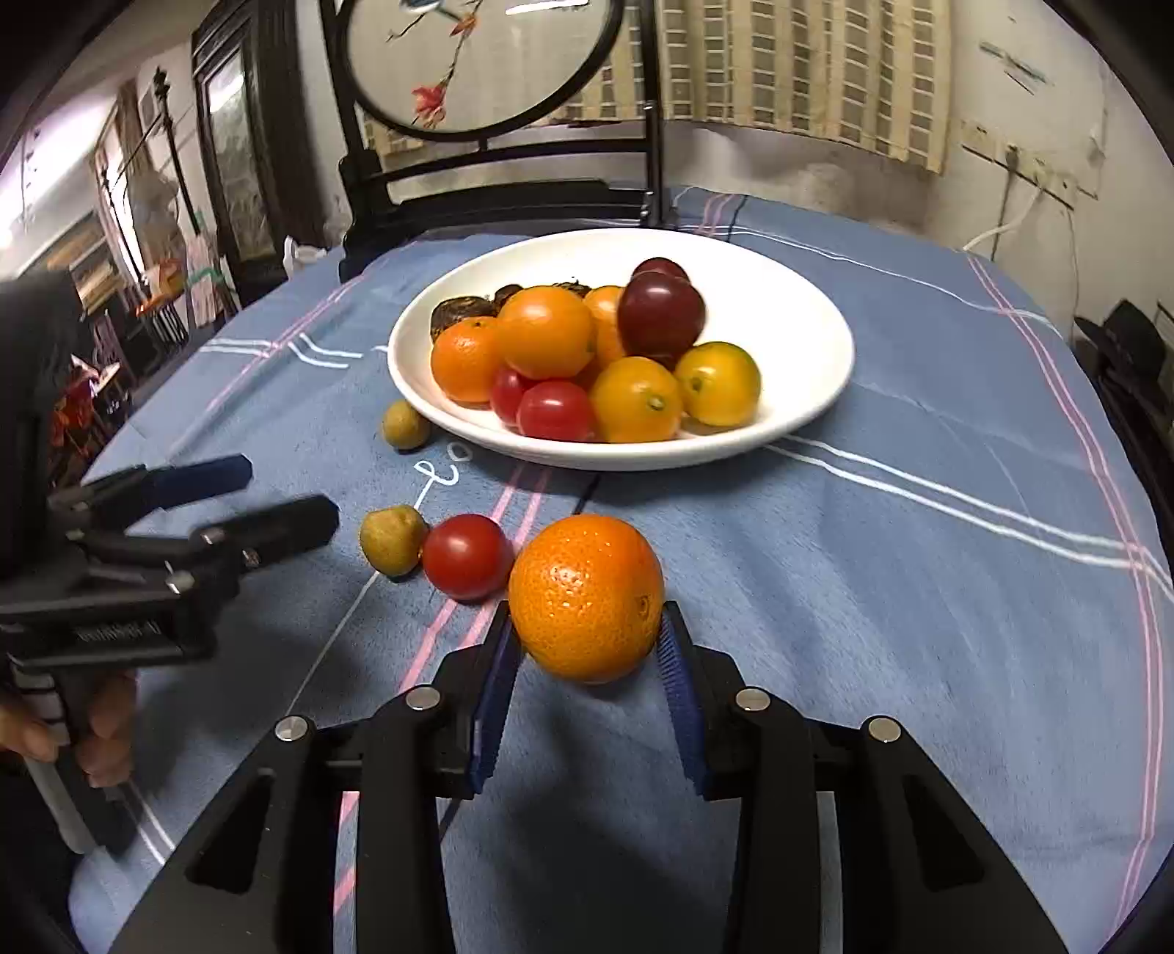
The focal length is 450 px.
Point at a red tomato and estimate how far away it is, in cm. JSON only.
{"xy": [467, 558], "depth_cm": 14.5}
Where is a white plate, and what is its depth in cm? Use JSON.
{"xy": [760, 306], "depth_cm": 25.7}
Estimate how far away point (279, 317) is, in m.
0.364
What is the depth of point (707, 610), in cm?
14.7
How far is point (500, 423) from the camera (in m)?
0.203
